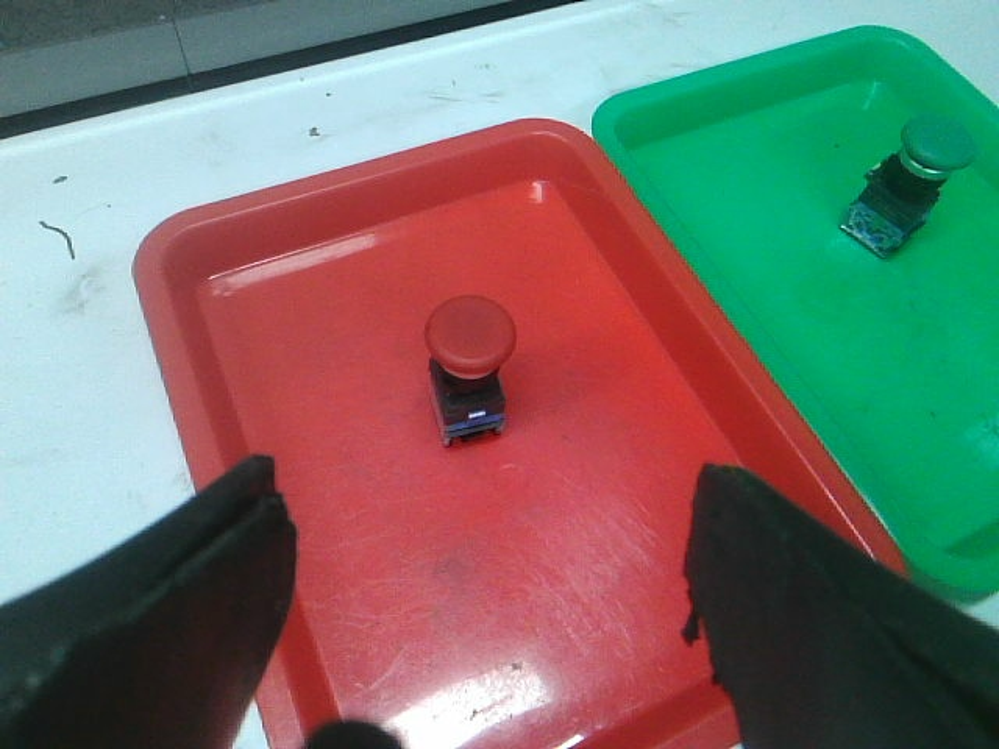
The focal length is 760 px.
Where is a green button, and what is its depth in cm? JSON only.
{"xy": [938, 141], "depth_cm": 44.1}
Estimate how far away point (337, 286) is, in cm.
41.6
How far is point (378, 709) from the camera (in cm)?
30.4
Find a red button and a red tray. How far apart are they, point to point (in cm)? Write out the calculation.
Red button: at (470, 331), depth ~ 31.6 cm
Red tray: at (490, 596), depth ~ 33.1 cm
Offset in the image plane ~ 11.4 cm
Depth offset = 33.1 - 31.6 = 1.5 cm
Straight-line distance = sqrt(offset in the image plane**2 + depth offset**2) = sqrt(11.4**2 + 1.5**2) = 11.5 cm
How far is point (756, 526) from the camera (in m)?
0.094
